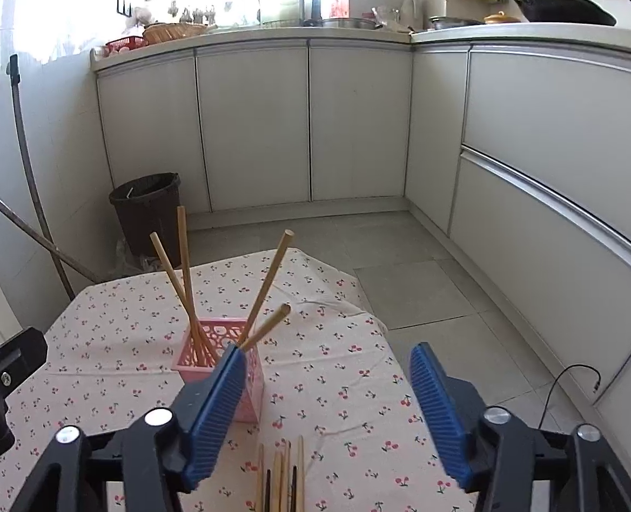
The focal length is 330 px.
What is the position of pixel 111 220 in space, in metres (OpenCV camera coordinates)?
(-0.781, -0.142, 1.096)

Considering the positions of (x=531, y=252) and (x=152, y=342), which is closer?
(x=152, y=342)

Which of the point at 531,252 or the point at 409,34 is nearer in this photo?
the point at 531,252

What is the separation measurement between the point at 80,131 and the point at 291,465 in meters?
1.143

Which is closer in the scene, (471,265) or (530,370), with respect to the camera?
(530,370)

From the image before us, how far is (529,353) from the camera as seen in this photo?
71.4cm

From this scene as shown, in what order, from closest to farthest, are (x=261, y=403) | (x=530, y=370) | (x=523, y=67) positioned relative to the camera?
(x=261, y=403), (x=523, y=67), (x=530, y=370)

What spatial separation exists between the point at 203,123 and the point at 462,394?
1.227 metres

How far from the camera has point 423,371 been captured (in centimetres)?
9.8

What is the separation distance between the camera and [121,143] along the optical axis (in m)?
1.062

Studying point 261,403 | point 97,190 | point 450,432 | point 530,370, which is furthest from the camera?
point 97,190

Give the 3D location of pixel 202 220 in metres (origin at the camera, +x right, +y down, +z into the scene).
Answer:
(-0.458, -0.147, 1.298)

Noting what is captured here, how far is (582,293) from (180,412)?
716 mm

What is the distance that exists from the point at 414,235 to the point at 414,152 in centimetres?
33.2

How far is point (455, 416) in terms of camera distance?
7.4 centimetres

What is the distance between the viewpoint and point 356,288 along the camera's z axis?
2.059ft

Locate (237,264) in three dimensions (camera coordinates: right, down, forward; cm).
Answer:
(-14.6, 1.5, 61.5)

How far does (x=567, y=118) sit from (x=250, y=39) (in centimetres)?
99.0

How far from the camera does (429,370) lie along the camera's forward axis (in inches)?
3.72

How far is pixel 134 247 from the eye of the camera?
101.3 centimetres

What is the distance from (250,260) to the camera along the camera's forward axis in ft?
2.056

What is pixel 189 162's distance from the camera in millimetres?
1161

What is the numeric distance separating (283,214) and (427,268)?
2.024 feet
